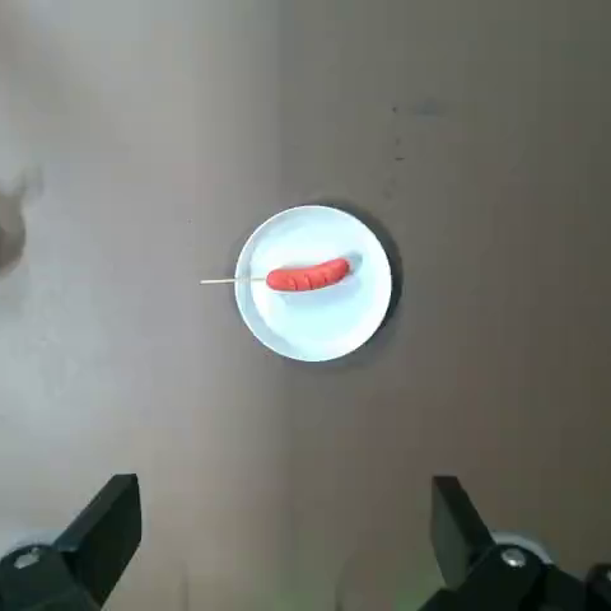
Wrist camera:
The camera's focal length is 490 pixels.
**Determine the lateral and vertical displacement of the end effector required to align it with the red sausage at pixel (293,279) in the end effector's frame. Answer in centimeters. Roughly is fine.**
2 centimetres to the left, 4 centimetres up.

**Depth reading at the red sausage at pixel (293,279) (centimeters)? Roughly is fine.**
57 centimetres.

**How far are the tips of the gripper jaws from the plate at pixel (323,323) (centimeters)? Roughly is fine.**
45 centimetres.

